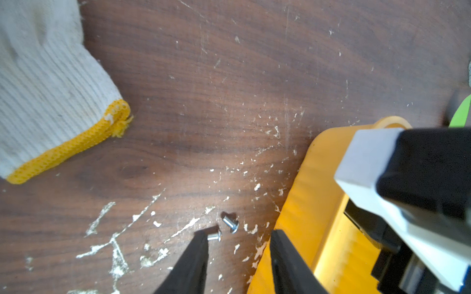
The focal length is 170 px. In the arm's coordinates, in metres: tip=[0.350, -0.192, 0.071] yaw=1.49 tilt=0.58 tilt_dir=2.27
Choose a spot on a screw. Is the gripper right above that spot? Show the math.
Screw: at (214, 236)
Where the gripper would land: (209, 201)
Offset right in the image ≈ 0.004 m
Offset up in the image ≈ -0.032 m
Image right, in the arm's axes = (cos(yaw), sin(yaw)) = (cos(1.49), sin(1.49)) = (0.081, 0.997)
Image up, in the arm's axes = (-sin(yaw), cos(yaw)) = (-0.997, 0.081)
Move = offset right · image right + offset up · image up = 0.004 · (0.081, 0.997) + (-0.032) · (-0.997, 0.081) = (0.032, 0.001) m
Target = tip + move = (0.350, -0.192) + (0.032, 0.001) = (0.382, -0.191) m
Distance to move = √(0.032² + 0.001²) = 0.032 m
Lined up (within 0.02 m)? 0.032 ≥ 0.02, so no
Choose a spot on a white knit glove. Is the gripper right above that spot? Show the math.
White knit glove: at (51, 96)
Where the gripper would land: (209, 201)
Offset right in the image ≈ -0.093 m
Offset up in the image ≈ 0.077 m
Image right, in the arm's axes = (cos(yaw), sin(yaw)) = (cos(1.49), sin(1.49)) = (0.081, 0.997)
Image up, in the arm's axes = (-sin(yaw), cos(yaw)) = (-0.997, 0.081)
Move = offset right · image right + offset up · image up = -0.093 · (0.081, 0.997) + 0.077 · (-0.997, 0.081) = (-0.084, -0.086) m
Target = tip + move = (0.350, -0.192) + (-0.084, -0.086) = (0.266, -0.278) m
Distance to move = √((-0.084)² + (-0.086)²) = 0.120 m
Lined up (within 0.02 m)? 0.120 ≥ 0.02, so no
